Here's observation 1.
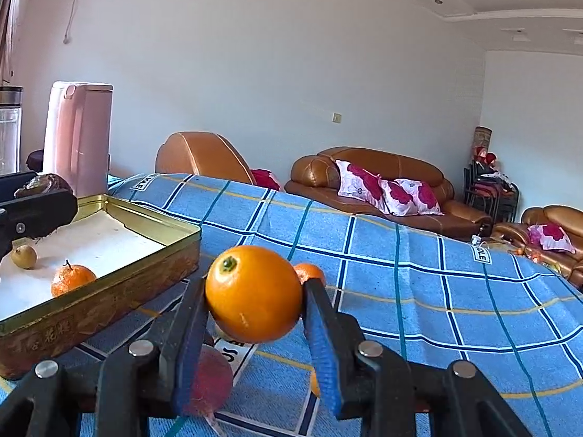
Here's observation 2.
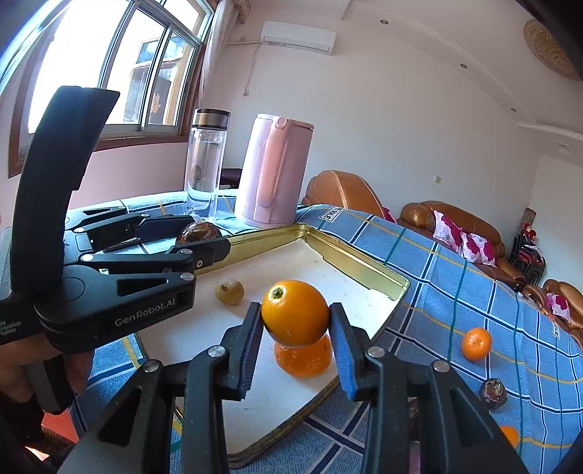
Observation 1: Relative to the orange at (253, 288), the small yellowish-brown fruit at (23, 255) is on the left in the image.
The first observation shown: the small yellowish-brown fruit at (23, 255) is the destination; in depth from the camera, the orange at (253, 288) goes farther
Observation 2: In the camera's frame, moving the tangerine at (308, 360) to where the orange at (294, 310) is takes 1.1 centimetres left, 5.6 centimetres up and 5.5 centimetres back.
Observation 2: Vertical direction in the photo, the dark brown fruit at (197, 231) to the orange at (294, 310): down.
